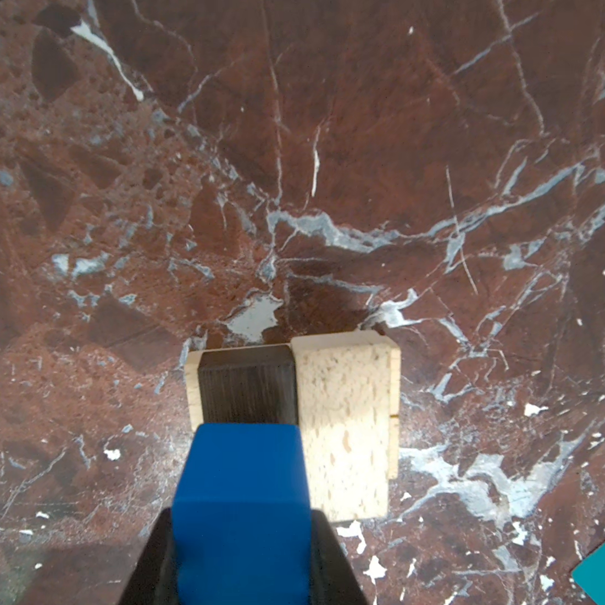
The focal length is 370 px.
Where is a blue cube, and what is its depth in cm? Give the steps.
Location: (240, 501)
Endpoints: (172, 519), (310, 521)
Size in the image = √((310 − 172)² + (521 − 519)²) = 138 px
Physical size ≈ 3.0 cm
Distance = focal length × physical size ÷ size in the image = 370 × 3.0 ÷ 138 = 8.0 cm
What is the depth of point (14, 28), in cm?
11.3
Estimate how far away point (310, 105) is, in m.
0.12
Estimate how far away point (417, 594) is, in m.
0.17
